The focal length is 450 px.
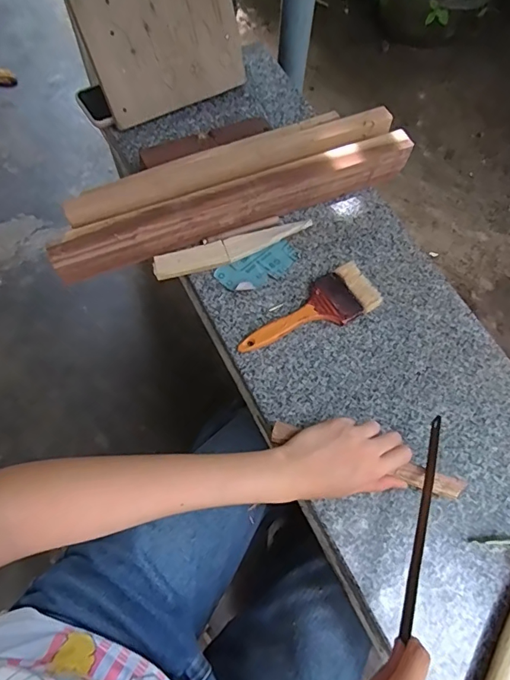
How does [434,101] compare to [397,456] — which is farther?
[434,101]

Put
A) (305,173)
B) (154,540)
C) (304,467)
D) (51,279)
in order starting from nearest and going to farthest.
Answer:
(304,467) < (154,540) < (305,173) < (51,279)

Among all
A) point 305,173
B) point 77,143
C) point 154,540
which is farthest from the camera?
point 77,143

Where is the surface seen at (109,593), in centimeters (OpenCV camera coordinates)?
(-15.2, 26.3, 46.4)

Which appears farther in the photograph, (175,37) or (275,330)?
(175,37)

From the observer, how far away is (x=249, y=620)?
51.7cm

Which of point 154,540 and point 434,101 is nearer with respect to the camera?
point 154,540

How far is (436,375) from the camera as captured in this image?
0.53 meters

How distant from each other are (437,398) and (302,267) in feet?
0.75

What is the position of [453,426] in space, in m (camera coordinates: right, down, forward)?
(0.225, 0.098, 0.504)

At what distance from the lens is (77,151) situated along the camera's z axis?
53.66 inches

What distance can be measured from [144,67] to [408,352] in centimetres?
52.1

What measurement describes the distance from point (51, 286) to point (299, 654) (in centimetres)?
104.1

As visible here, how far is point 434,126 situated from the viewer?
206.4cm

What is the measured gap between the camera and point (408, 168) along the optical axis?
197.5cm

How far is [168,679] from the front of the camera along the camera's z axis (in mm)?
428

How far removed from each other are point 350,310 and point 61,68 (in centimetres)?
148.8

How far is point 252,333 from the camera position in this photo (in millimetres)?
526

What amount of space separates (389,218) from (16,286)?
1.02m

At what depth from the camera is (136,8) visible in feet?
1.91

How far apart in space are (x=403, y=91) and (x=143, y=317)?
5.934 feet

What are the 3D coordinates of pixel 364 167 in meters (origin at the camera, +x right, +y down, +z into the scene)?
(0.147, -0.232, 0.598)

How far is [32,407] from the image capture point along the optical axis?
3.590ft
